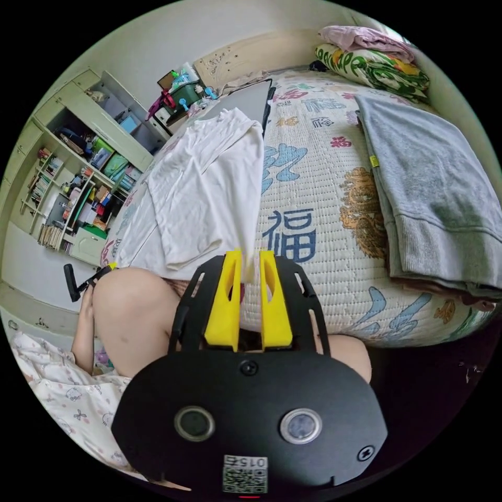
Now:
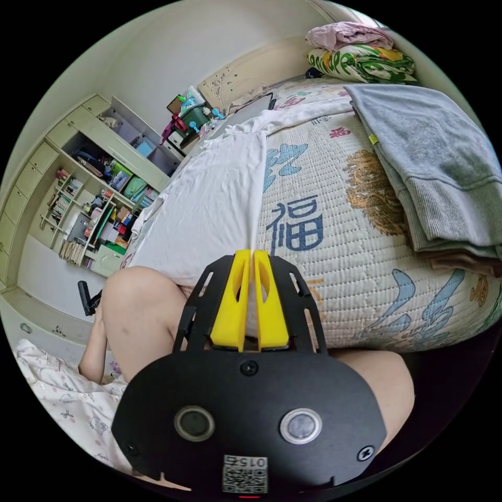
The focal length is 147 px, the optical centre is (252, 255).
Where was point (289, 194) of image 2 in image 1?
[286, 202]
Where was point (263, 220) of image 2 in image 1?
[259, 226]
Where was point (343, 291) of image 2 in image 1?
[328, 301]
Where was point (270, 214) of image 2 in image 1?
[266, 220]
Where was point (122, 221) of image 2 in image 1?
[101, 201]
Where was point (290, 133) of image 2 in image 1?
[290, 132]
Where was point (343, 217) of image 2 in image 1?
[334, 235]
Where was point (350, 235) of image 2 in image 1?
[338, 253]
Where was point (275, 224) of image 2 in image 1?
[271, 232]
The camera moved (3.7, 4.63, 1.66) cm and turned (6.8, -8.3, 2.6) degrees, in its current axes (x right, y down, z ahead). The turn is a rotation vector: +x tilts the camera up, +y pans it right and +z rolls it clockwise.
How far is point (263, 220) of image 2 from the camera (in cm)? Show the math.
In image 1: (259, 226)
Lens distortion: small
With the camera's turn undone = (259, 226) rotated by (-6.8, 8.3, -2.6) degrees = (279, 243)
Shift in y = 243 - 220 = 23 px
Pixels from centre = 243 - 255 = -12 px
Depth = (focal length * move down - pixels from centre * move ahead) / shift = (147 * 4.63 - (-12) * 1.66) / 23 = (680.61 - (-19.92)) / 23 = 700.53 / 23 = 30.5 cm
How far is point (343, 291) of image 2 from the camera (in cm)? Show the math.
In image 1: (328, 301)
Lens distortion: too large to triangulate
Depth by eye: about 18.0 cm
